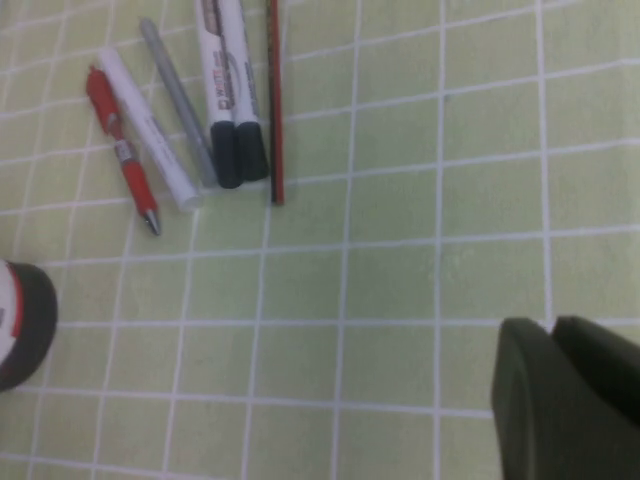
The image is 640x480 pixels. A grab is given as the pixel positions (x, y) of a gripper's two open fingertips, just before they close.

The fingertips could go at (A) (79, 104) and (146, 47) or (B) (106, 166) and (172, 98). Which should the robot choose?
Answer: B

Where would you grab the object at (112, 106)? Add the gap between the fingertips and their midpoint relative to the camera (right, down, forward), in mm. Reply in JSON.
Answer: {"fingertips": [[111, 160], [170, 109]], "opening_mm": 52, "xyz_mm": [-109, -71, 386]}

